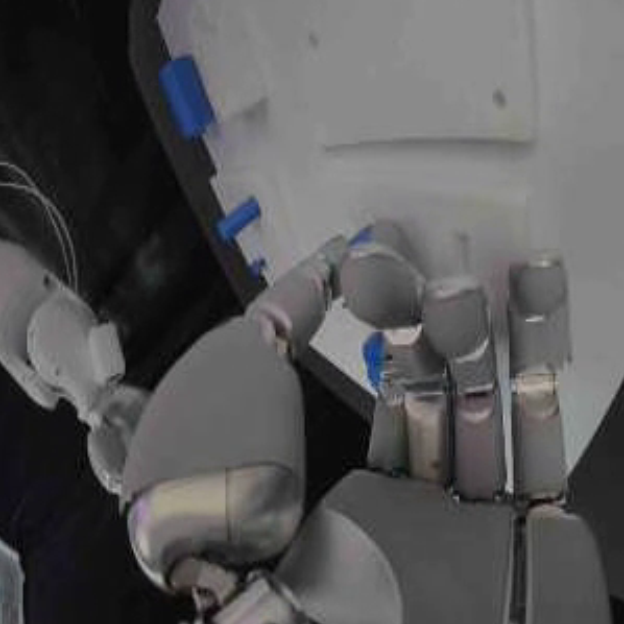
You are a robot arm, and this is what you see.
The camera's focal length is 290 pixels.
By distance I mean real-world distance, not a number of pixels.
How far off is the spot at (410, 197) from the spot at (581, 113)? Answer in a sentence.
The distance separating the spot at (581, 113) and the spot at (410, 197) is roughly 7.1 cm.

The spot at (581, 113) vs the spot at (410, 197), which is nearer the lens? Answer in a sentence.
In the depth comparison of the spot at (581, 113) and the spot at (410, 197), the closer one is the spot at (581, 113).

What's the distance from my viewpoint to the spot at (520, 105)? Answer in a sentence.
The spot at (520, 105) lies at roughly 5.9 cm from the camera.

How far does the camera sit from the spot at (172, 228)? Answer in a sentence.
From the viewpoint of this photo, the spot at (172, 228) is 65.8 cm away.

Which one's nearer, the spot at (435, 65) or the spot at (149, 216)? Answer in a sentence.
Of the spot at (435, 65) and the spot at (149, 216), the lower depth value goes to the spot at (435, 65).

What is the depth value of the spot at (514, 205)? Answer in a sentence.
The estimated depth of the spot at (514, 205) from the camera is 7.7 cm.

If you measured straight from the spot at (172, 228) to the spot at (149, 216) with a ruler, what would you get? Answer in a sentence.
The distance separating the spot at (172, 228) and the spot at (149, 216) is roughly 6.3 cm.

